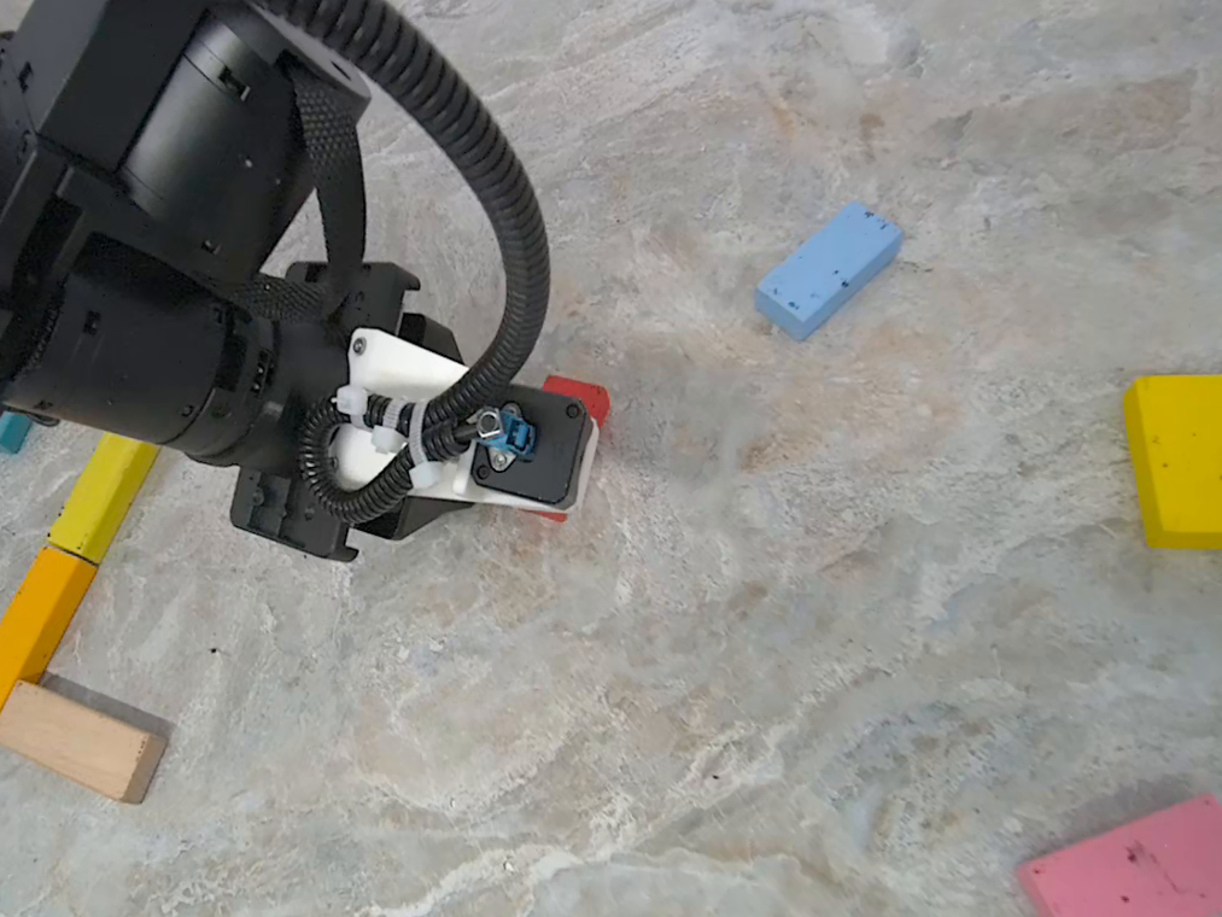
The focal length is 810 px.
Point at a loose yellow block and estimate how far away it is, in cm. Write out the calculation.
Position in the image: (1194, 460)
Endpoints: (1176, 375), (1210, 550)
Size in the image = √((1210 − 1176)² + (550 − 375)²) = 178 px
True size ≈ 6.4 cm
Distance = focal length × true size ÷ size in the image = 810 × 6.4 ÷ 178 = 29.1 cm
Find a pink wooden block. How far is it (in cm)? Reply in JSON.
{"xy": [1142, 878], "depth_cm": 25.5}
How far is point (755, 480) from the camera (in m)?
0.35
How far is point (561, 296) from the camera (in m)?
0.42
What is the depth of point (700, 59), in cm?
45.8
